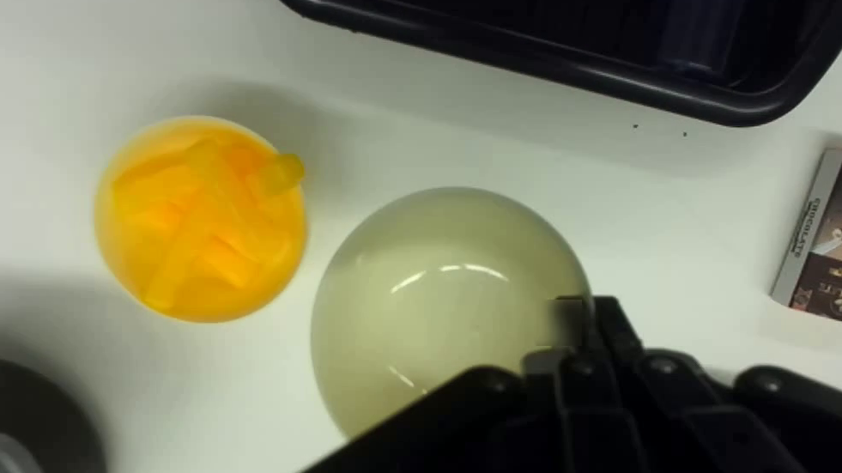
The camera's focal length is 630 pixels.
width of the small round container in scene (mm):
80
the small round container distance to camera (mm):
248
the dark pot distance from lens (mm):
251
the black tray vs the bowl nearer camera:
bowl
